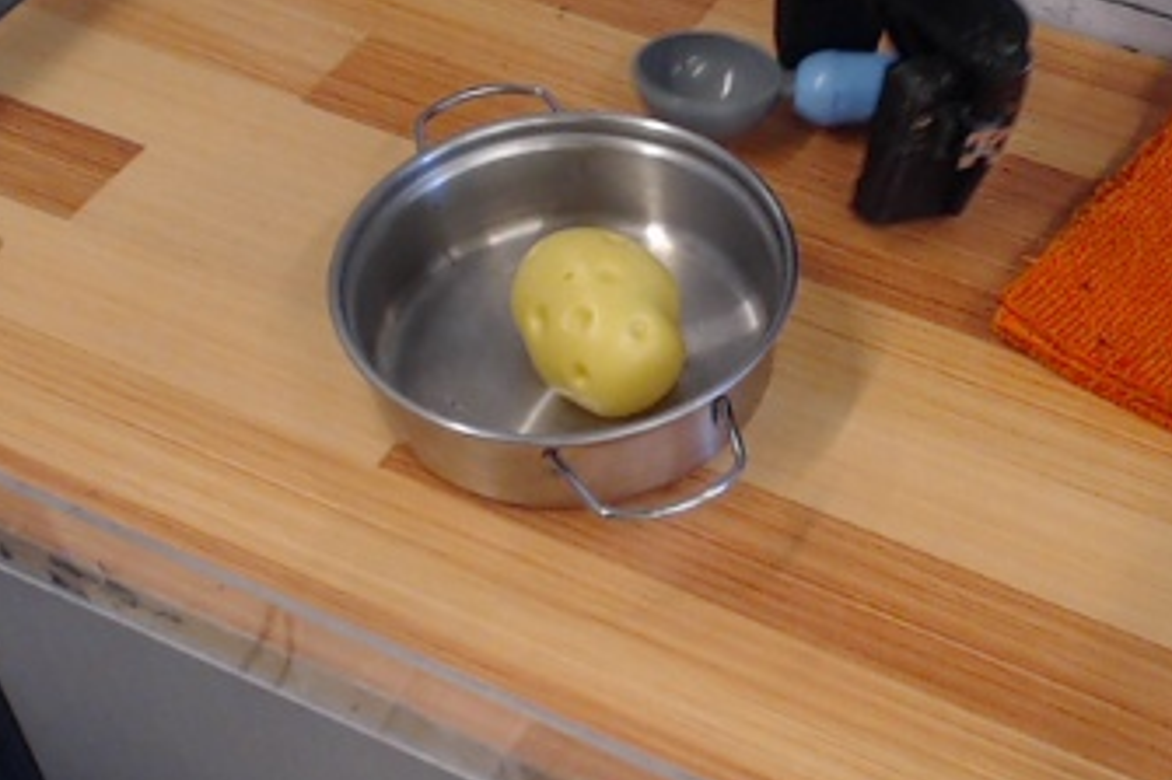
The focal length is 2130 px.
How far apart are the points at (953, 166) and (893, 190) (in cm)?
2.0
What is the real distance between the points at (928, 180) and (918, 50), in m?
0.034
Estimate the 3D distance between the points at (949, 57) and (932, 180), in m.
0.043
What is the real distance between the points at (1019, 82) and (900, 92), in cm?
2.6
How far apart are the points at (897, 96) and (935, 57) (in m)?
0.012
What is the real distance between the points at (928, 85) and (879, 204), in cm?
3.9
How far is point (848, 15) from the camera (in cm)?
52.3
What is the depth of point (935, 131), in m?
0.460
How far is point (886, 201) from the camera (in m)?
0.478
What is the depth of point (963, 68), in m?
0.450
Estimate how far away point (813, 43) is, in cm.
52.5
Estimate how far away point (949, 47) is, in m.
0.454
